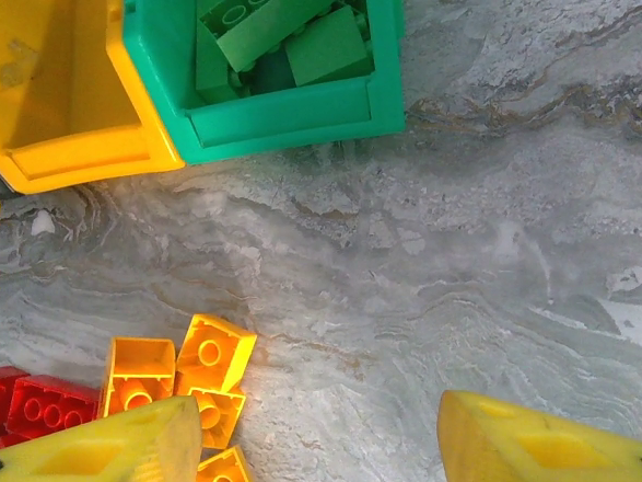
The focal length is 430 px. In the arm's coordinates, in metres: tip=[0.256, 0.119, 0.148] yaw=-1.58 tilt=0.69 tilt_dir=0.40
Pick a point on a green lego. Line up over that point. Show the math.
Green lego: at (331, 49)
Going straight down, the gripper lands at: (400, 366)
Offset right in the picture ≈ -0.019 m
Offset up in the picture ≈ 0.156 m
Picture right, in the arm's axes = (cos(yaw), sin(yaw)) = (cos(-1.58), sin(-1.58)) = (-0.009, -1.000)
Picture up, in the arm's axes = (-sin(yaw), cos(yaw)) = (1.000, -0.009)
Move = offset right × picture right + offset up × picture up = -0.019 × (-0.009, -1.000) + 0.156 × (1.000, -0.009) = (0.156, 0.018) m
New position = tip + move = (0.256, 0.119) + (0.156, 0.018) = (0.412, 0.137) m
Length of the move = √(0.156² + 0.018²) = 0.157 m
Lined up before moving (within 0.02 m)? 0.157 ≥ 0.02, so no
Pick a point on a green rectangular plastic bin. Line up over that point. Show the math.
Green rectangular plastic bin: at (361, 106)
Going straight down, the gripper lands at: (400, 366)
Offset right in the picture ≈ -0.006 m
Offset up in the picture ≈ 0.121 m
Picture right, in the arm's axes = (cos(yaw), sin(yaw)) = (cos(-1.58), sin(-1.58)) = (-0.009, -1.000)
Picture up, in the arm's axes = (-sin(yaw), cos(yaw)) = (1.000, -0.009)
Move = offset right × picture right + offset up × picture up = -0.006 × (-0.009, -1.000) + 0.121 × (1.000, -0.009) = (0.121, 0.005) m
New position = tip + move = (0.256, 0.119) + (0.121, 0.005) = (0.377, 0.124) m
Length of the move = √(0.121² + 0.005²) = 0.121 m
Lined up before moving (within 0.02 m)? 0.121 ≥ 0.02, so no
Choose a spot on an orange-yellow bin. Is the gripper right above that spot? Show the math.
Orange-yellow bin: at (59, 114)
Going straight down, the gripper lands at: (400, 366)
Offset right in the picture ≈ -0.220 m
Offset up in the picture ≈ 0.168 m
Picture right, in the arm's axes = (cos(yaw), sin(yaw)) = (cos(-1.58), sin(-1.58)) = (-0.009, -1.000)
Picture up, in the arm's axes = (-sin(yaw), cos(yaw)) = (1.000, -0.009)
Move = offset right × picture right + offset up × picture up = -0.220 × (-0.009, -1.000) + 0.168 × (1.000, -0.009) = (0.170, 0.218) m
New position = tip + move = (0.256, 0.119) + (0.170, 0.218) = (0.426, 0.337) m
Length of the move = √(0.170² + 0.218²) = 0.276 m
Lined up (within 0.02 m)? 0.276 ≥ 0.02, so no
